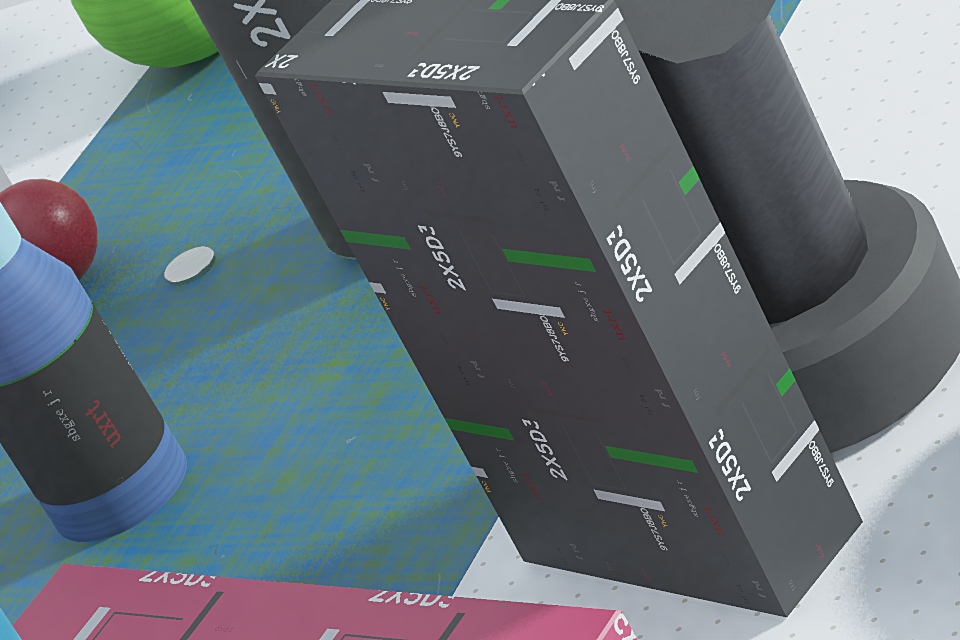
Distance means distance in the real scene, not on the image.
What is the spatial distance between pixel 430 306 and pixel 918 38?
256mm

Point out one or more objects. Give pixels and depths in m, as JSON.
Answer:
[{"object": "box", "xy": [566, 291], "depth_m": 0.774}]

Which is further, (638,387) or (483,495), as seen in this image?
(483,495)

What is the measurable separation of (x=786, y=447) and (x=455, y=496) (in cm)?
14.0

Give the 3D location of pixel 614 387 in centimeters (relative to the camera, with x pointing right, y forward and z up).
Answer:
(3.2, 79.0, -1.6)

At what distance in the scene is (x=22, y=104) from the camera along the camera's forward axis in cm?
125.4

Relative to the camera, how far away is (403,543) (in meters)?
0.910

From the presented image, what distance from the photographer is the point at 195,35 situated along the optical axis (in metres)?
1.186

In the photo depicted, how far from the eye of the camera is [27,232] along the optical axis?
1091 mm

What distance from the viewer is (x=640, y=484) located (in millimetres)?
813

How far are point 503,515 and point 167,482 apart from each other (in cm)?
15.1

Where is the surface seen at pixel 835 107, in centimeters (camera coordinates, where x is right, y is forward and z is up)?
(10.9, 99.8, 6.5)

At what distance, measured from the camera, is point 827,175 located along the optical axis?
0.847 m

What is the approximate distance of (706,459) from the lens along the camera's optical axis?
0.786 meters

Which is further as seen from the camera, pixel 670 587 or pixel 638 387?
pixel 670 587

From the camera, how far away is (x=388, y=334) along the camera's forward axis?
1.003m

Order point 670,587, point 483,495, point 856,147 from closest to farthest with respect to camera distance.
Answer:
point 670,587 → point 483,495 → point 856,147

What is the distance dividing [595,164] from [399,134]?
5.2cm
